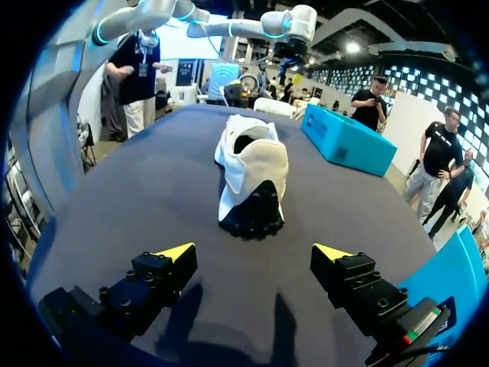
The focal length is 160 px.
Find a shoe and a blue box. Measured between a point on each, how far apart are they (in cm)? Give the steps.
Shoe: pixel (252, 156), depth ≈ 16.3 cm
Blue box: pixel (345, 141), depth ≈ 42.6 cm
Difference across the image ≈ 30.4 cm
Depth difference = 42.6 - 16.3 = 26.3 cm
Distance = √(difference across the image² + depth difference²) = √(30.4² + 26.3²) = 40.2 cm
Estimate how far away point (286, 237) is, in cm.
21.8
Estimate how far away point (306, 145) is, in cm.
54.8
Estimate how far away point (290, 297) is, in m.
0.148
